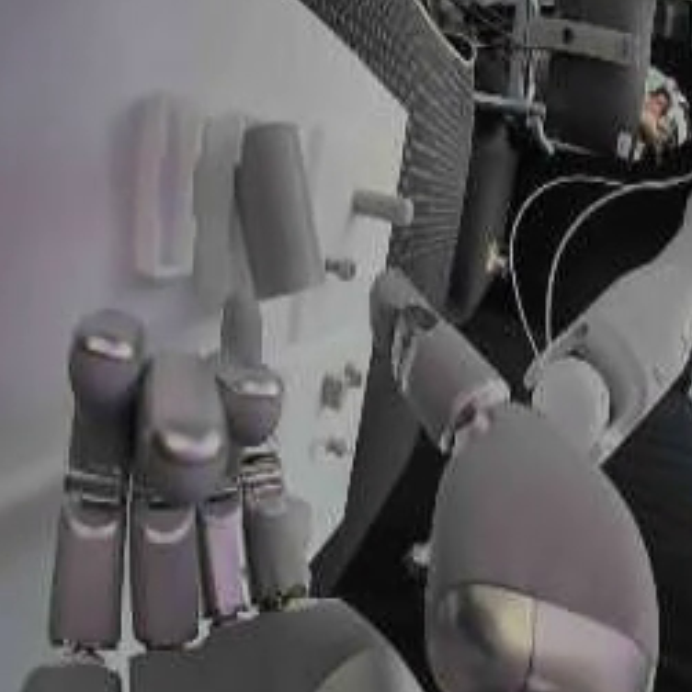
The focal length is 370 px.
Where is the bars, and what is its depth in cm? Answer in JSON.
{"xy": [279, 199], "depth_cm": 14.6}
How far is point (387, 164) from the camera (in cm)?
29.2
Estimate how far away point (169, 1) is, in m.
0.10
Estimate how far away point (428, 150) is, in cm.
38.3
